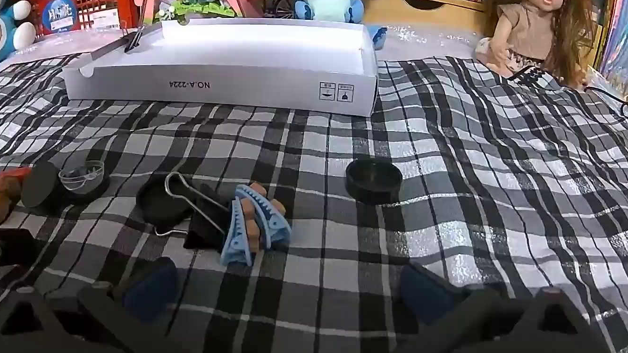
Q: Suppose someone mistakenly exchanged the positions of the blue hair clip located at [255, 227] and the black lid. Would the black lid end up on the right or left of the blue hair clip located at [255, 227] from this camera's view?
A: left
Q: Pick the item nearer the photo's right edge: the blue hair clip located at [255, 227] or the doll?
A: the doll
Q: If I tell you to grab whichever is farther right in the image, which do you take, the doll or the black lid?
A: the doll
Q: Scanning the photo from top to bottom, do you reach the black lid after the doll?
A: yes
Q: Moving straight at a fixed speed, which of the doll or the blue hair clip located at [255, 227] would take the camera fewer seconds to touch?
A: the blue hair clip
